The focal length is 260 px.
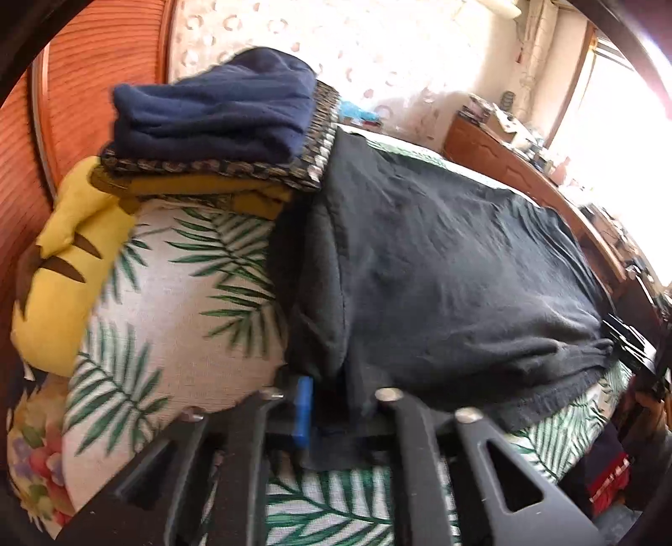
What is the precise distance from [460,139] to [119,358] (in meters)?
2.35

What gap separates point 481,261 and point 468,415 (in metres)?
0.17

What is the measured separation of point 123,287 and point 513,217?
17.06 inches

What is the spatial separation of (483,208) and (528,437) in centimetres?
26.1

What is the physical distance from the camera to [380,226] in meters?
0.18

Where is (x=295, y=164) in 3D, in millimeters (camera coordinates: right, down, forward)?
(-21, -77, 152)

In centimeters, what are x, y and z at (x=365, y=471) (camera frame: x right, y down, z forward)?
(1.6, 8.3, 9.7)

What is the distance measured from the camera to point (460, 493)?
4.8 centimetres

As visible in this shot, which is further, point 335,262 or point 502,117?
point 502,117

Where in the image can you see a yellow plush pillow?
(63, 269)

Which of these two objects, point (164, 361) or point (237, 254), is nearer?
point (164, 361)

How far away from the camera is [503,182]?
1364 millimetres

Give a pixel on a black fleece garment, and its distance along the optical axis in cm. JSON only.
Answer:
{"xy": [441, 269], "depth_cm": 17.5}

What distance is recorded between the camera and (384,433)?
0.07 metres

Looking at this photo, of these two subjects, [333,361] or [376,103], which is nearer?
[333,361]

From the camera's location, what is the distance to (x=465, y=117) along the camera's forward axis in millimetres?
1617

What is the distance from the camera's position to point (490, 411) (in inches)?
4.66

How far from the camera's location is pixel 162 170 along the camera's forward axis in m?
0.14

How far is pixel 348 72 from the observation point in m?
1.43
